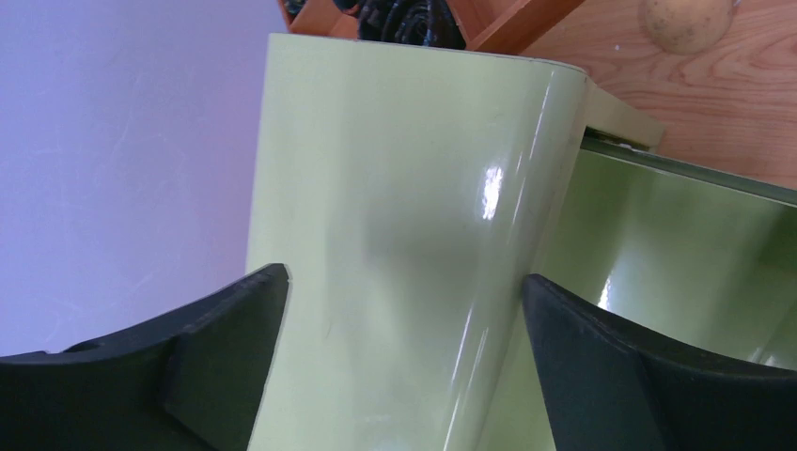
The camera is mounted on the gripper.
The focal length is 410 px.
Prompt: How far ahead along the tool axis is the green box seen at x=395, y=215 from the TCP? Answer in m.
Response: 0.02 m.

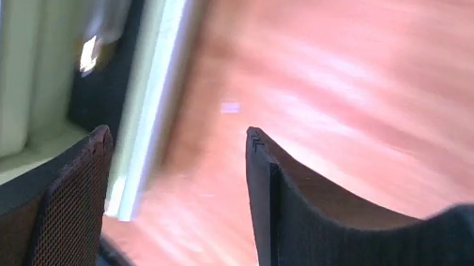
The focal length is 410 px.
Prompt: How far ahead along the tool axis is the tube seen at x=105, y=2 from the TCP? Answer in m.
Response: 0.21 m.

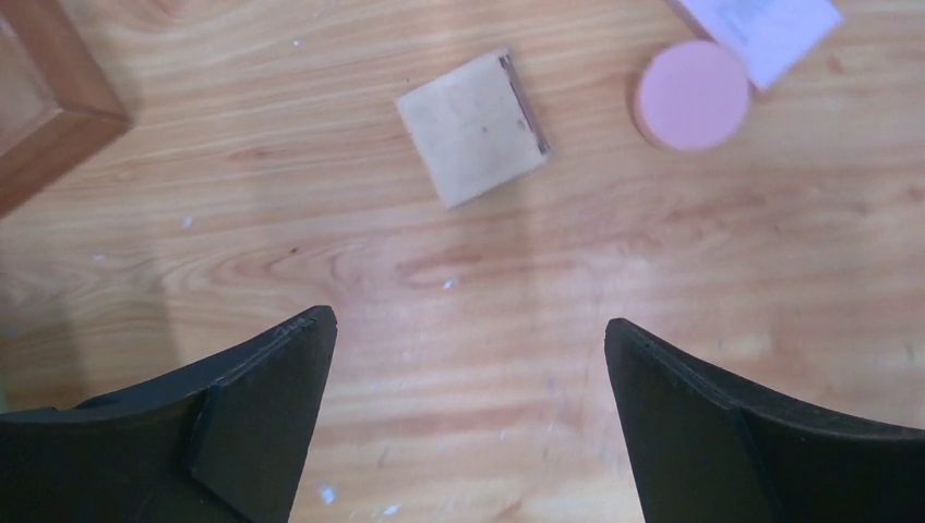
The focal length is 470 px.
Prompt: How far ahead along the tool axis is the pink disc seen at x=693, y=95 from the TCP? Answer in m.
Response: 0.14 m.

